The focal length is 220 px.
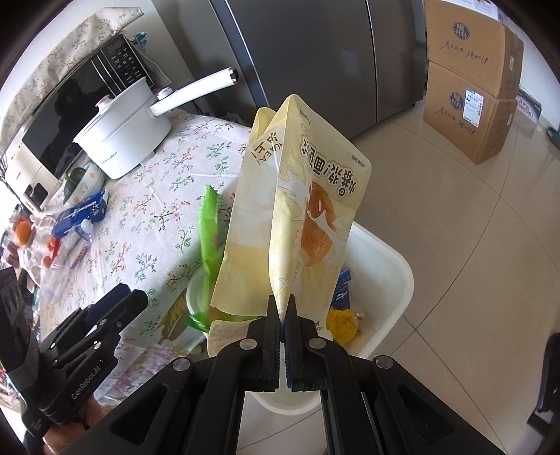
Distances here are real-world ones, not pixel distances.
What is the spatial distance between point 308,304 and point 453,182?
0.711m

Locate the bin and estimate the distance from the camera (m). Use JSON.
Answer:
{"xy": [389, 266], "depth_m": 0.233}

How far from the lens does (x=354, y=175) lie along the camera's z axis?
0.438 ft

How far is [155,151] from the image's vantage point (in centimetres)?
41.3

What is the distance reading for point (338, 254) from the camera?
141 mm

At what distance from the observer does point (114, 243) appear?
29.4 cm

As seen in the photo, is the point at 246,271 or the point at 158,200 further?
the point at 158,200

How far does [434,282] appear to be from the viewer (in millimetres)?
421

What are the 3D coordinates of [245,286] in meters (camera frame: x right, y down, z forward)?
(-0.021, 0.023, 0.124)

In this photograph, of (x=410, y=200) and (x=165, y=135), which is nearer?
(x=165, y=135)

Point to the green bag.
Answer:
(210, 224)

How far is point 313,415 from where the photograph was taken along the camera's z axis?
363 millimetres

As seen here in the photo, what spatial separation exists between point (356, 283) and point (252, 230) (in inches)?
10.68

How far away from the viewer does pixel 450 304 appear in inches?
15.16

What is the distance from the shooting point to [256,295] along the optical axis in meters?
0.125

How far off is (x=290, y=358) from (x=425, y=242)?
1.783ft

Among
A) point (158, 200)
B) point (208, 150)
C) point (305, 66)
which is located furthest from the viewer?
point (305, 66)

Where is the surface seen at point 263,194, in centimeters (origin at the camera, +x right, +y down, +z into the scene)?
(-1.0, -2.8, 11.5)

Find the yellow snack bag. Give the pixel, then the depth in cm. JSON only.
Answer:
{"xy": [298, 224], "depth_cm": 10.3}

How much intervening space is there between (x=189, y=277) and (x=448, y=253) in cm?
58.1
